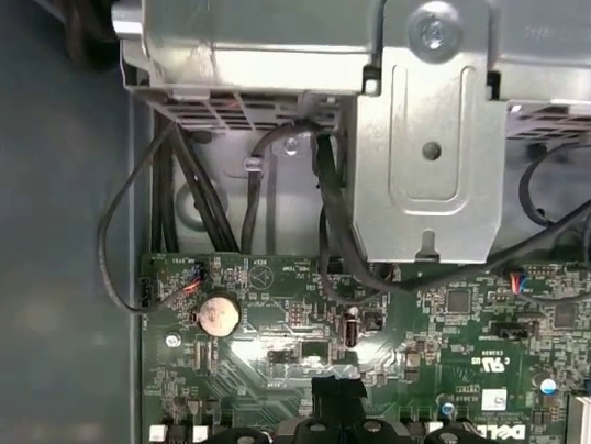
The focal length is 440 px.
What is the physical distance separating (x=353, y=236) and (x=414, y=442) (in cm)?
6.6

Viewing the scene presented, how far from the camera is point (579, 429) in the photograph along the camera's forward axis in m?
0.22

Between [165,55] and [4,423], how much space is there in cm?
11.2

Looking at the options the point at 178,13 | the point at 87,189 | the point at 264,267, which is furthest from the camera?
the point at 264,267

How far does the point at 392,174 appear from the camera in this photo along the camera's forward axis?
13.8cm

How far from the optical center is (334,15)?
0.448ft

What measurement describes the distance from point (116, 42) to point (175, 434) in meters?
0.18

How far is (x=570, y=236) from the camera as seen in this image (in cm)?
23.2

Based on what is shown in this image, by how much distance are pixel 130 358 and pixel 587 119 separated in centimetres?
23.3

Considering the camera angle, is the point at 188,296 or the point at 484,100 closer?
the point at 484,100

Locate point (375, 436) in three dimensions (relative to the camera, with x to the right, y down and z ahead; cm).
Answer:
(2.0, 5.5, 10.8)

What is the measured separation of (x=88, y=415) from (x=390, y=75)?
169 mm

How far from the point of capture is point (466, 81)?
5.36 inches

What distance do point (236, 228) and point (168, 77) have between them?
110 millimetres

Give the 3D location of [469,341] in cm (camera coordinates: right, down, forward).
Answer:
(9.3, 6.3, 22.6)

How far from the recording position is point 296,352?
22.6 cm

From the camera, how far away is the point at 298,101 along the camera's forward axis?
0.511ft

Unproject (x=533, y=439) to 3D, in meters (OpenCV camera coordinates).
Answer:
(0.131, 0.119, 0.229)

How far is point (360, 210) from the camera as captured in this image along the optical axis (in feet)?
0.45

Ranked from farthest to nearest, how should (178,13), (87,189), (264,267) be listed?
(264,267)
(87,189)
(178,13)

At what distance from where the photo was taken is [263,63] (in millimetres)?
138

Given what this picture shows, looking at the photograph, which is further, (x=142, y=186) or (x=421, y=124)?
(x=142, y=186)
